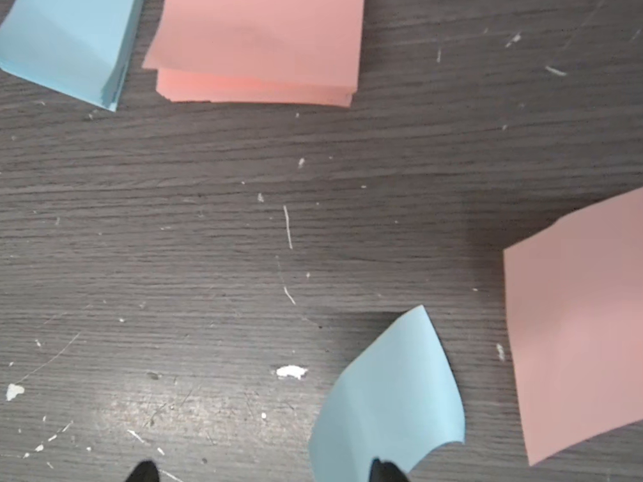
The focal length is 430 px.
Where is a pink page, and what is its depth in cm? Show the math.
Location: (603, 282)
Endpoints: (578, 210), (629, 423)
Span in the image = sqrt((629 - 578)^2 + (423 - 210)^2) = 219 px
Actual span ≈ 7.3 cm
Distance = focal length * actual span / span in the image = 430 * 7.3 / 219 = 14.3 cm
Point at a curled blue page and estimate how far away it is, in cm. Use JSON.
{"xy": [390, 413], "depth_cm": 17.3}
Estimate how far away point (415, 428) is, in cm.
17.1
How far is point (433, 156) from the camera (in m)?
0.165
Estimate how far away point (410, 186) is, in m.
0.168
